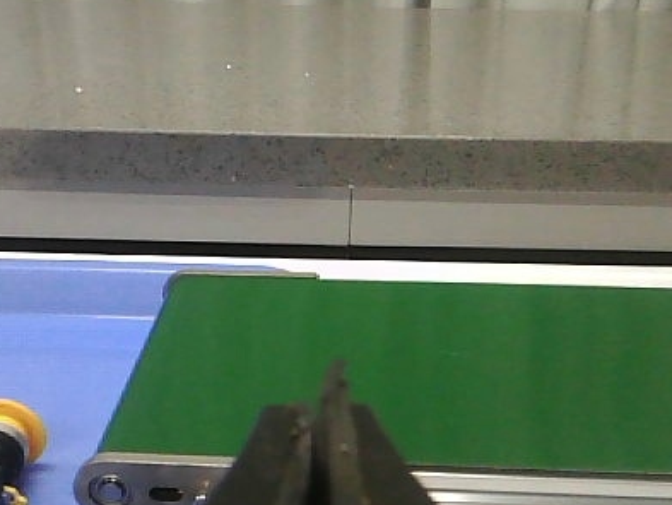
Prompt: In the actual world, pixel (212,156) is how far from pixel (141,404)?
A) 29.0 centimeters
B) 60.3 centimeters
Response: A

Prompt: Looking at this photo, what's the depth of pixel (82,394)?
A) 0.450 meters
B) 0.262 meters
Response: A

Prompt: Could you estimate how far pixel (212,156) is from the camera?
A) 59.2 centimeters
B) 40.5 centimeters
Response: A

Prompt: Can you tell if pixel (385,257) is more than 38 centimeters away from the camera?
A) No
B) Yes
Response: B

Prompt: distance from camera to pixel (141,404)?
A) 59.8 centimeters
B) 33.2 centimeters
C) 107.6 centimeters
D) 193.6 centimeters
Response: B

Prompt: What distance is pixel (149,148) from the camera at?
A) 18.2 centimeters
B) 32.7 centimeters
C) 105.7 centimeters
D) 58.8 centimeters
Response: D

